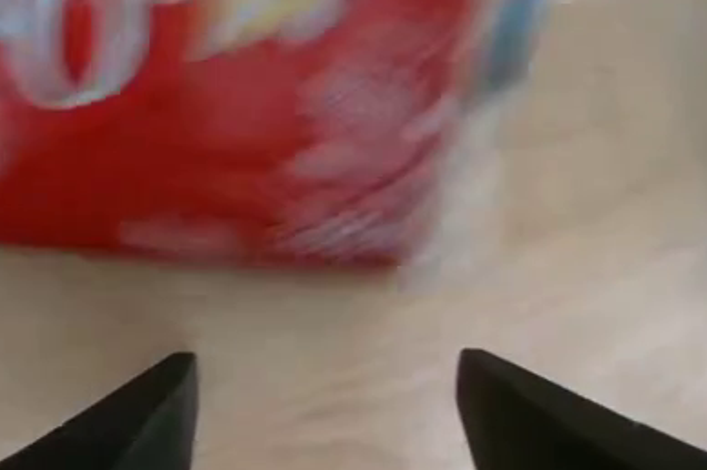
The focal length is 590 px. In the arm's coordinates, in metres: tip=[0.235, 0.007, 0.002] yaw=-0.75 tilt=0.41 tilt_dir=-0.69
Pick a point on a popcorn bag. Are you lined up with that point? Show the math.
Popcorn bag: pixel (163, 101)
Spot straight below the gripper: (296, 354)
Error right in the image ~ -0.028 m
Error up in the image ~ 0.051 m
Image right, in the arm's axes = (cos(yaw), sin(yaw)) = (cos(-0.75), sin(-0.75)) = (0.732, -0.682)
Image up, in the arm's axes = (-sin(yaw), cos(yaw)) = (0.682, 0.732)
Move = error right * image right + error up * image up = -0.028 * (0.732, -0.682) + 0.051 * (0.682, 0.732) = (0.014, 0.056) m
New position = tip + move = (0.235, 0.007) + (0.014, 0.056) = (0.249, 0.063) m
Distance to move = sqrt(0.014**2 + 0.056**2) = 0.058 m
Lined up (within 0.02 m)? 0.058 >= 0.02, so no
